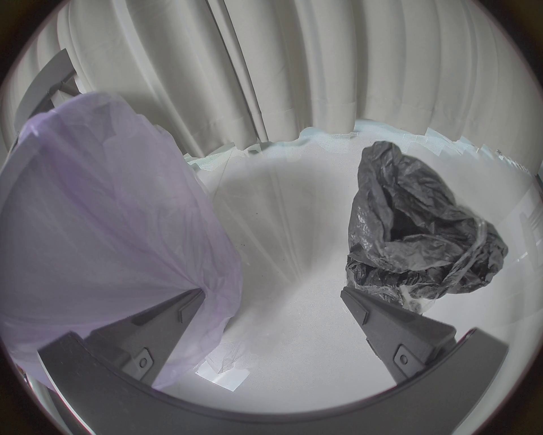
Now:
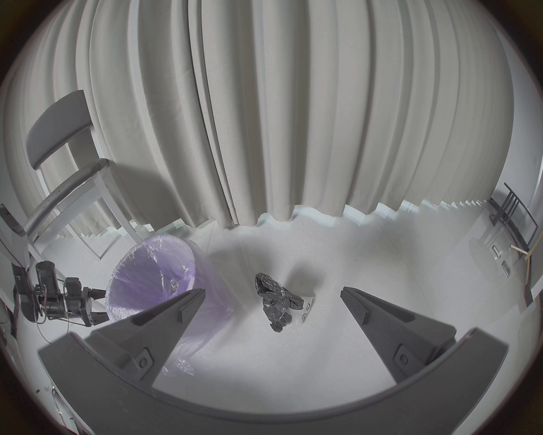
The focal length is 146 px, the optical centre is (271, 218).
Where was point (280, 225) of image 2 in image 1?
[334, 142]
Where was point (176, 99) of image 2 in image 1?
out of view
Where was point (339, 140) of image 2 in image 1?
out of view
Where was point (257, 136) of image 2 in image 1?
out of view
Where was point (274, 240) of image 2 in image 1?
[331, 161]
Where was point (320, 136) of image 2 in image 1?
out of view
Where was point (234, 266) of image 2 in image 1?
[261, 203]
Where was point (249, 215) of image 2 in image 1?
[286, 118]
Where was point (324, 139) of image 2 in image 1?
out of view
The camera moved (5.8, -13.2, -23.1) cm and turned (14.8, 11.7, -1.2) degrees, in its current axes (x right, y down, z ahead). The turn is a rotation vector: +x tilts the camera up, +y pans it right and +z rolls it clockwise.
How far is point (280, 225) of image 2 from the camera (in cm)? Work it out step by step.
Same point in image 1: (334, 142)
Lens distortion: too large to triangulate
Estimated depth ≈ 65.4 cm
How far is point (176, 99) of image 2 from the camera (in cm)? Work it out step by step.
Same point in image 1: out of view, so can't triangulate
Estimated depth ≈ 34.0 cm
